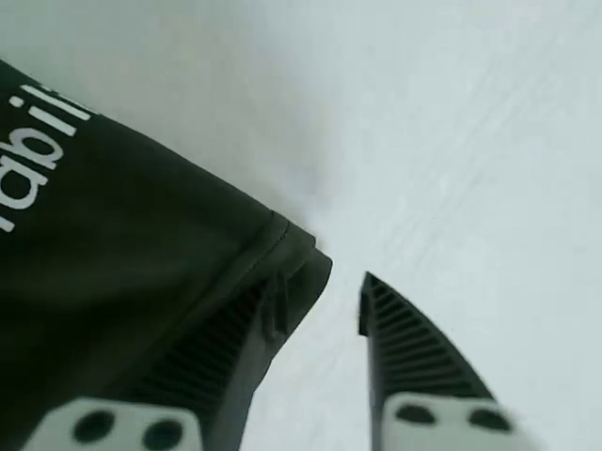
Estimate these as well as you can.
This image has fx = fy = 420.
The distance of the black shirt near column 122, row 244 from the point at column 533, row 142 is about 14.7 centimetres.
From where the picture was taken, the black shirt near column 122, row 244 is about 13.3 centimetres away.
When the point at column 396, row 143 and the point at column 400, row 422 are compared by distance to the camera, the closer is the point at column 400, row 422.
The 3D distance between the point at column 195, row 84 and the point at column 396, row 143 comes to 7.0 centimetres.
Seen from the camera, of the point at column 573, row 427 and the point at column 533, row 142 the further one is the point at column 573, row 427.
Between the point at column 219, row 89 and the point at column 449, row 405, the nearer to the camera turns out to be the point at column 449, row 405.
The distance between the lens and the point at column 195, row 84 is 13.6 centimetres.
